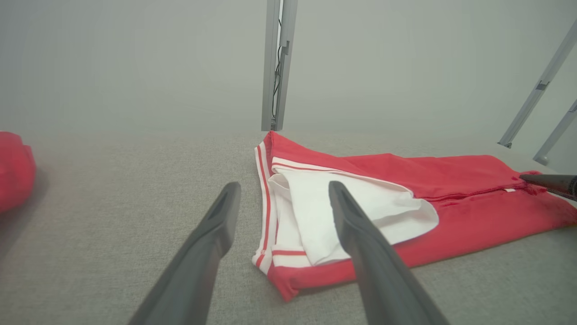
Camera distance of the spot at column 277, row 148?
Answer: 26.7 cm
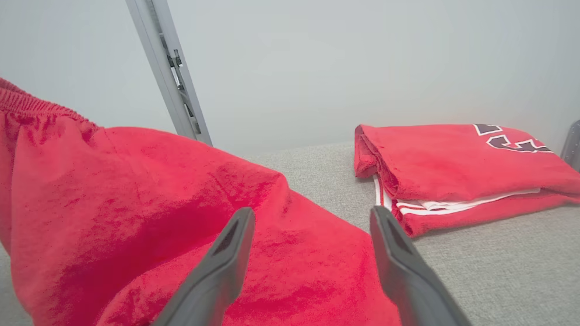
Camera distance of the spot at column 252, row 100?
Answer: 69.4 cm
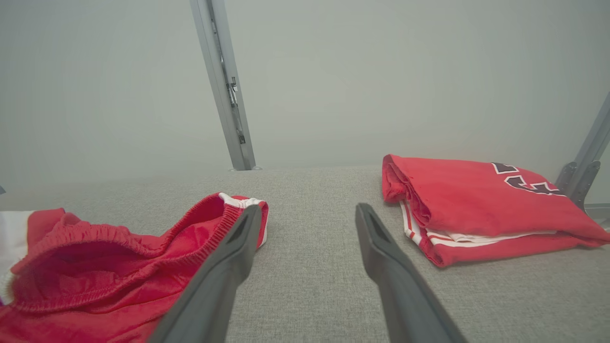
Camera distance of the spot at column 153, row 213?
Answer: 32.1 cm
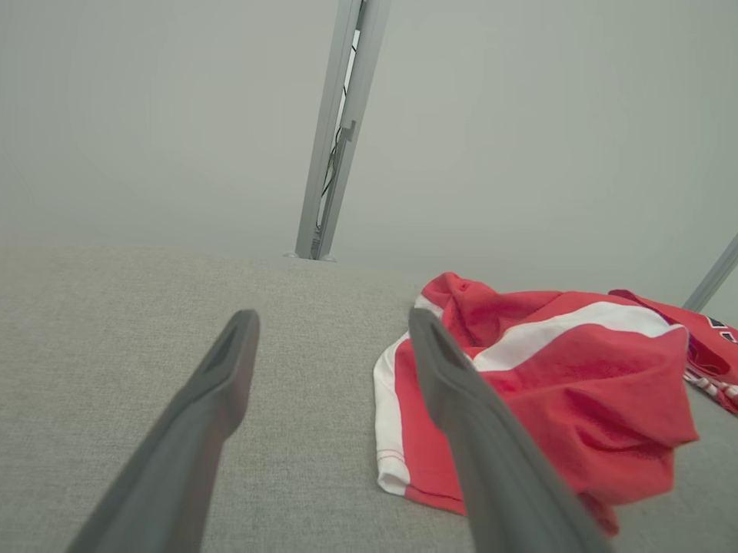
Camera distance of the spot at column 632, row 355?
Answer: 21.7 cm
